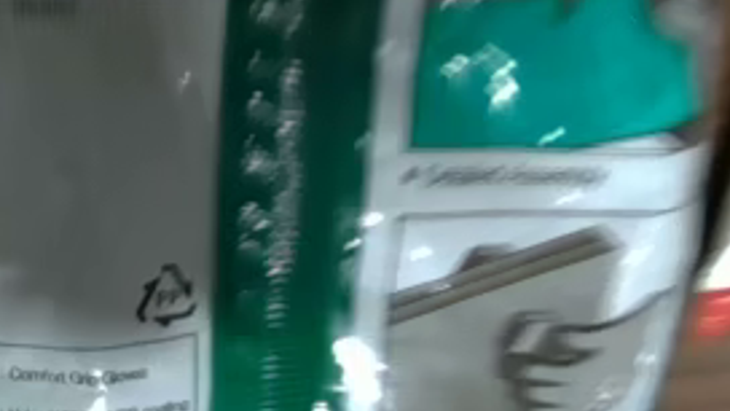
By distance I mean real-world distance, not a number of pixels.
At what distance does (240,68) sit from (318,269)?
2.9 cm

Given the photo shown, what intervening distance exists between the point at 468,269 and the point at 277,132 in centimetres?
3.5

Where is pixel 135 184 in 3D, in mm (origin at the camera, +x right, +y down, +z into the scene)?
(-28, -3, 102)

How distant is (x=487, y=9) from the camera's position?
112 mm

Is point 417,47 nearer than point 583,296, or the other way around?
point 417,47

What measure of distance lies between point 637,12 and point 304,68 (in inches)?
1.80

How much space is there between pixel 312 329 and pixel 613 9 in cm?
5.7

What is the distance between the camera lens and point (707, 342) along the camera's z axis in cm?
17.6

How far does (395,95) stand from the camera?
0.366 ft

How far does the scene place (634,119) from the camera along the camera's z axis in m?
0.12

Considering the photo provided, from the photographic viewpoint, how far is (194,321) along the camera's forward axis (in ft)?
0.36

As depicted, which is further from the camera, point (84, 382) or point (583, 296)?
point (583, 296)

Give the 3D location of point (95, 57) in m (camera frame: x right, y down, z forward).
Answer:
(-0.031, -0.017, 0.096)

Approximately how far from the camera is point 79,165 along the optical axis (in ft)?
0.32

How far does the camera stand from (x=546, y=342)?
0.13 metres

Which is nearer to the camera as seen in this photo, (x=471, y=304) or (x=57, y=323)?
(x=57, y=323)

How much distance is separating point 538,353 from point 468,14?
0.172ft

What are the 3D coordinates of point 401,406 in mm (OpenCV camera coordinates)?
(5, 29, 128)

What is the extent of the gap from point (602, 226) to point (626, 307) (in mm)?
16

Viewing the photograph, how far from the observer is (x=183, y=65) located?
100 millimetres

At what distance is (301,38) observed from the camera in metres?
0.10
